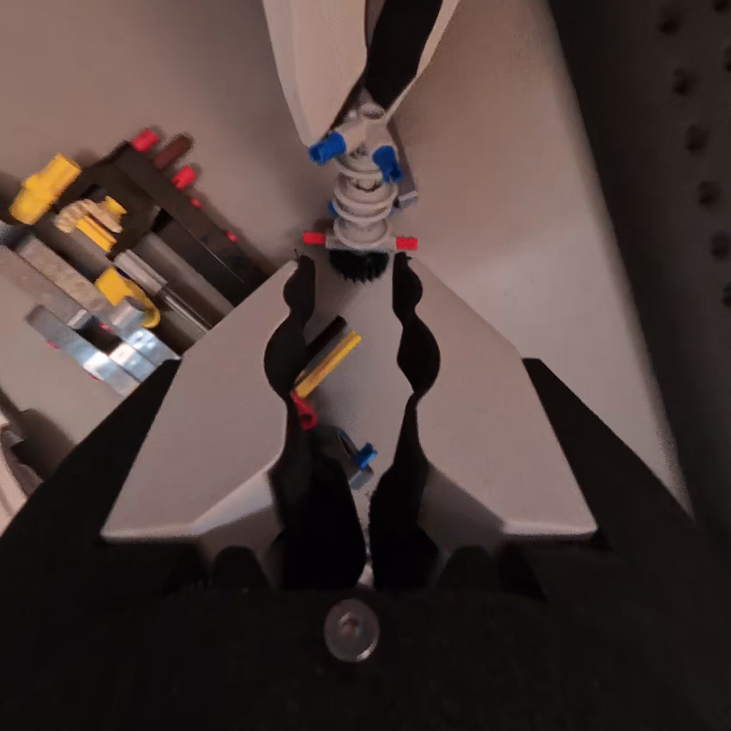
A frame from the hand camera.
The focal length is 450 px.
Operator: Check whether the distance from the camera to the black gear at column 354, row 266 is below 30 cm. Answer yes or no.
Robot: yes
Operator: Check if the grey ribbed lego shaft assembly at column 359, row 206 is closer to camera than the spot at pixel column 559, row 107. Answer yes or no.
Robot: yes
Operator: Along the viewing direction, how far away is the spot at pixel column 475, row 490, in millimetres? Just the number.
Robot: 71
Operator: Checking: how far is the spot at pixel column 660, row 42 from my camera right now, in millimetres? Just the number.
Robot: 150
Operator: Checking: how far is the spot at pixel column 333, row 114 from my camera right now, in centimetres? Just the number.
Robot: 10.2
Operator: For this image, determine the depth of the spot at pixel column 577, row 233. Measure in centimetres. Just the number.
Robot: 18.4
